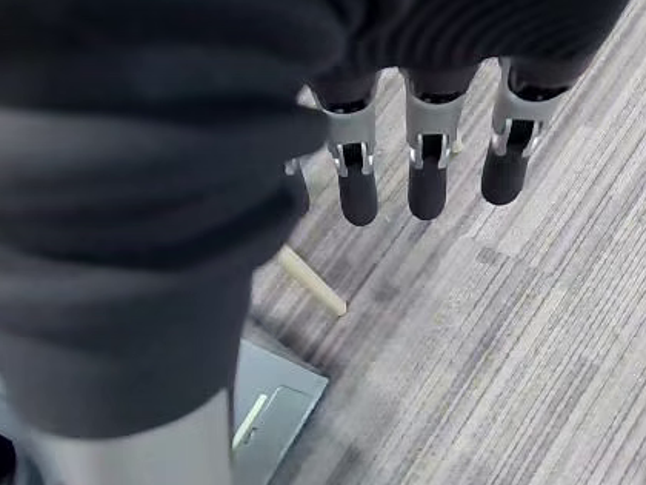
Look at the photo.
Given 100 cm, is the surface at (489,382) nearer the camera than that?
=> Yes
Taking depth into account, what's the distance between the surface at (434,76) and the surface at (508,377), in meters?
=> Approximately 0.557 m
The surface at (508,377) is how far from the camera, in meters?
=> Approximately 0.594 m
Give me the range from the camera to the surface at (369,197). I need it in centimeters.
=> Approximately 18.6 cm
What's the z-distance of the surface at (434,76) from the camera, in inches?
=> Approximately 4.8 in
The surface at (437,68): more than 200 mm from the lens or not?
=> No
